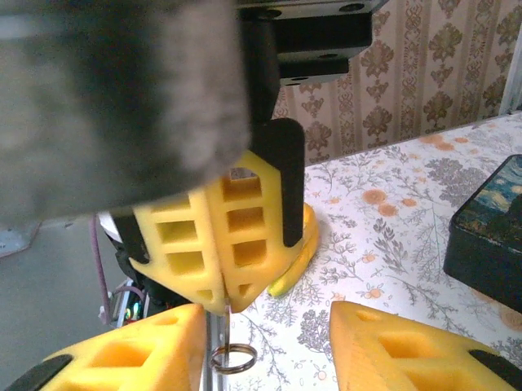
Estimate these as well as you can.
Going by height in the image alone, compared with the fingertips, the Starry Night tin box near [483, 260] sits higher.
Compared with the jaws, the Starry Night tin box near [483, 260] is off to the right.
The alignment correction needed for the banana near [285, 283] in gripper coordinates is 30 mm right and 208 mm down.
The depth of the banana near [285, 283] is 416 mm.
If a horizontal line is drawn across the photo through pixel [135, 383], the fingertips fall above it.
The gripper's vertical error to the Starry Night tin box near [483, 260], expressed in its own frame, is 139 mm down.
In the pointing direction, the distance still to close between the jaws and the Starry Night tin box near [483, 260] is 211 mm.
